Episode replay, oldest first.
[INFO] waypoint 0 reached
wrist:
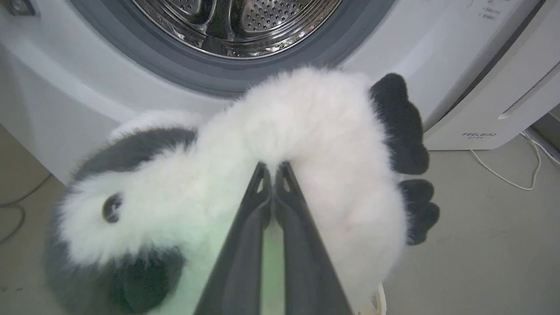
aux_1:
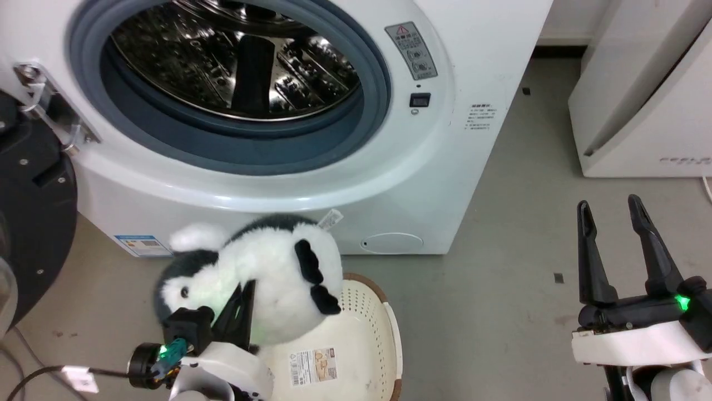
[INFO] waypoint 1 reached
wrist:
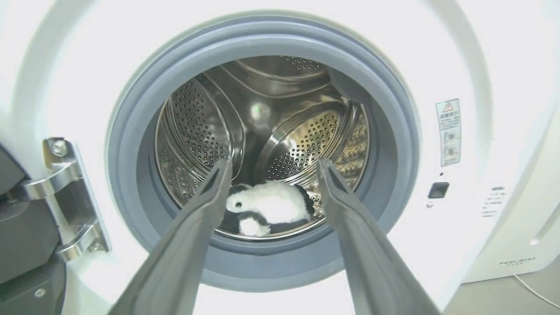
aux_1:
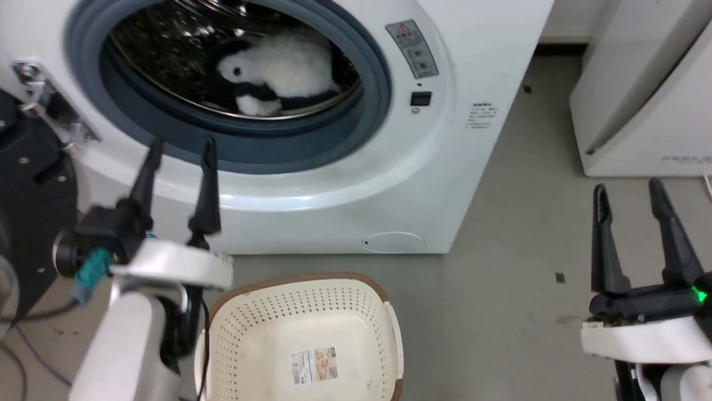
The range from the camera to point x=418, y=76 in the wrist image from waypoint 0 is 28.0 centimeters.
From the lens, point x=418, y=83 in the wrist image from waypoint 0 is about 28.9 centimeters away.
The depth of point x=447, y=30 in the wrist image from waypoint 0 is 24.0 centimeters.
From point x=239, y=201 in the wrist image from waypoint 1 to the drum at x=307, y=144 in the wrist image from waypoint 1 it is 30.0 centimeters.
